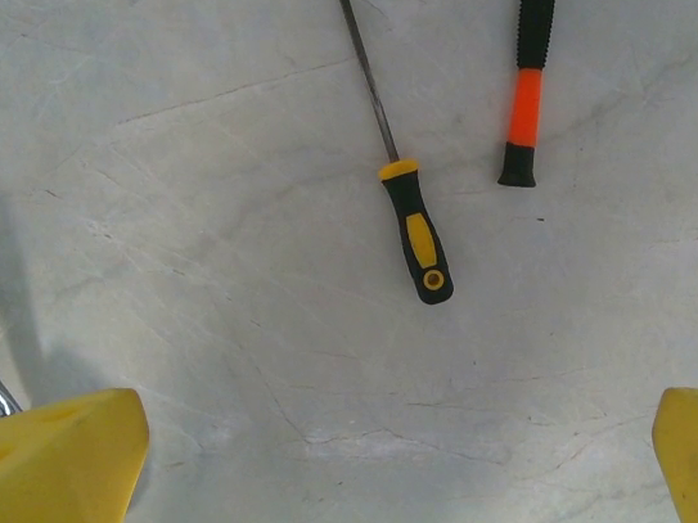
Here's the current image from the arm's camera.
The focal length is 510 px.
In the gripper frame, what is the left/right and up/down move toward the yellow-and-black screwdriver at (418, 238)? Move 0.8 centimetres right and 2.2 centimetres down.
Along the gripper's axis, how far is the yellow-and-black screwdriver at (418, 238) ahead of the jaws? Still 11.5 centimetres.
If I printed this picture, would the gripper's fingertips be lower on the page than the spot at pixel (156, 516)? No.
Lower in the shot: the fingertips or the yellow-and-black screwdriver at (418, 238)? In the shot, the fingertips appear lower than the yellow-and-black screwdriver at (418, 238).
